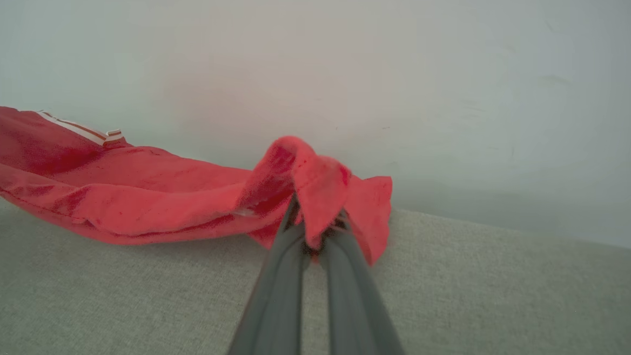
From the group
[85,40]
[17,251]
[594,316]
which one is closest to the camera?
[594,316]

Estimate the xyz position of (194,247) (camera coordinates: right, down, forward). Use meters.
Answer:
(-0.102, 0.059, 0.219)

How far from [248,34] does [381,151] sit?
0.756 ft

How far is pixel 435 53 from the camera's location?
0.279 meters

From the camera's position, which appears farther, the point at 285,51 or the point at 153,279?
the point at 285,51

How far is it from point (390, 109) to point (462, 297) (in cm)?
22.7

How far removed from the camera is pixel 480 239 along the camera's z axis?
226 millimetres

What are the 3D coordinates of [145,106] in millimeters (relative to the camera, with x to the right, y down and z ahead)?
(-293, -123, 441)

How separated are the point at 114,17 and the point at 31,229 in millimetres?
292

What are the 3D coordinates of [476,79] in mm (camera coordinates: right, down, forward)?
(176, -107, 285)

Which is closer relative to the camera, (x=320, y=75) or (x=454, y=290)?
(x=454, y=290)

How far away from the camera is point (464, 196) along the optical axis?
1.295ft

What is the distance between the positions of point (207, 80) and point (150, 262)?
0.267m

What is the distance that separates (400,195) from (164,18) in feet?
1.366

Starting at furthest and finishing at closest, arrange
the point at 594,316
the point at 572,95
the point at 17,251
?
the point at 572,95 > the point at 17,251 > the point at 594,316

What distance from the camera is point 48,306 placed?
0.590ft

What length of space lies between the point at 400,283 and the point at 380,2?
0.263 metres

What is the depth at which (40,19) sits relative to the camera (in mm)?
375

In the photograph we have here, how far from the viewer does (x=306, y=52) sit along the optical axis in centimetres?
31.2

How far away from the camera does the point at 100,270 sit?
7.96 inches

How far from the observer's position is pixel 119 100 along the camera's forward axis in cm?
44.9

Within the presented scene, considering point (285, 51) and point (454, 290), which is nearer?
point (454, 290)

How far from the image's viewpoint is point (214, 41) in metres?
0.331
